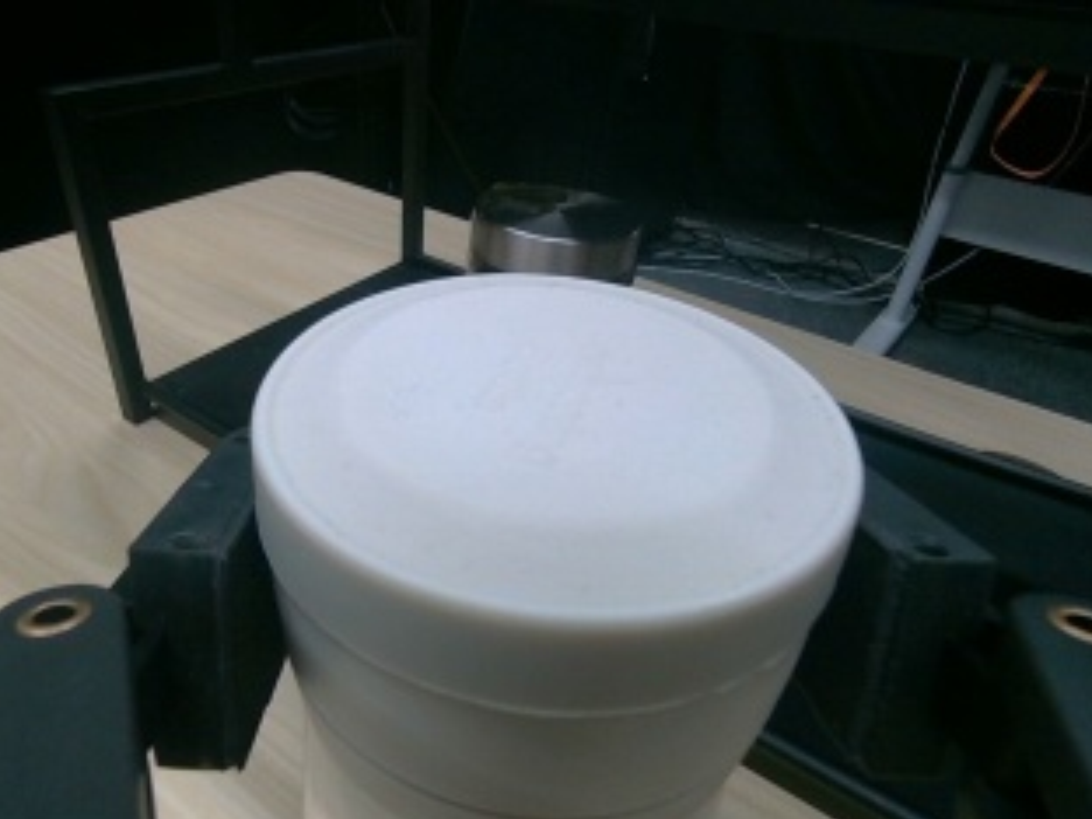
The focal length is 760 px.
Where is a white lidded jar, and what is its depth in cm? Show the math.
Location: (554, 509)
Edges: (267, 556), (845, 556)
Size in the image = 845 - 267 = 578 px
Physical size ≈ 5.0 cm
Depth = focal length × physical size / size in the image = 760 × 5.0 / 578 = 6.6 cm
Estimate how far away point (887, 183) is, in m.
2.12
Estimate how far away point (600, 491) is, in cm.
6.6
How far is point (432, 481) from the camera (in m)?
0.07
